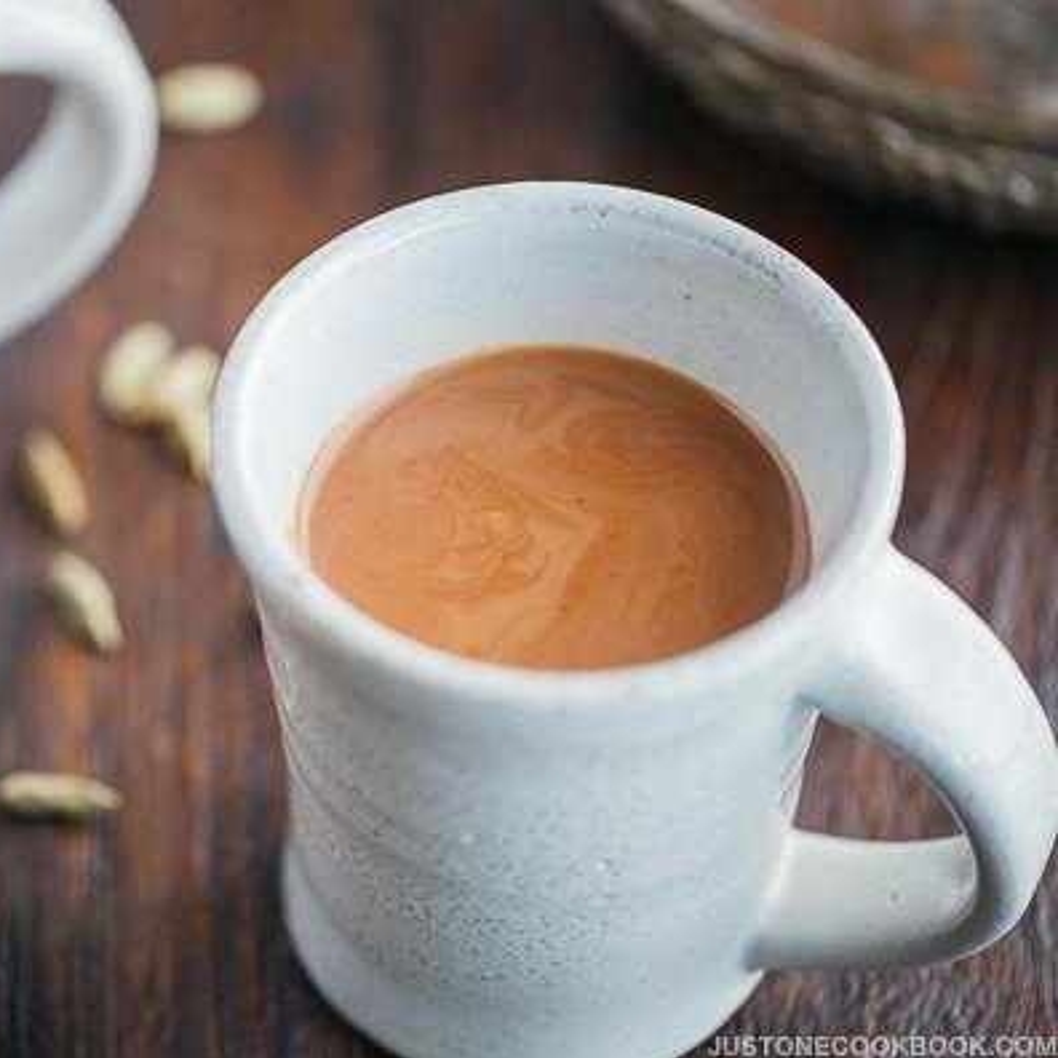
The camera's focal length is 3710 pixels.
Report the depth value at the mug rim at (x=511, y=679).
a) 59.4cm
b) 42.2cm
b

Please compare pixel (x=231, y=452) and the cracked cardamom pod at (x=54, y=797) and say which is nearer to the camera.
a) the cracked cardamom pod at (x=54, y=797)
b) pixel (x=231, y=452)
b

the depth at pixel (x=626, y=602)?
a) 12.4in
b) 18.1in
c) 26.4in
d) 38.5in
b

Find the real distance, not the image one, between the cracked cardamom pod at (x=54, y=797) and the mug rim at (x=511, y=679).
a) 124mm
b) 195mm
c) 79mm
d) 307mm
a

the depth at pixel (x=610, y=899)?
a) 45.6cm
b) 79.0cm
a

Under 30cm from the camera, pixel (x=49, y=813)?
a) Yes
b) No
b

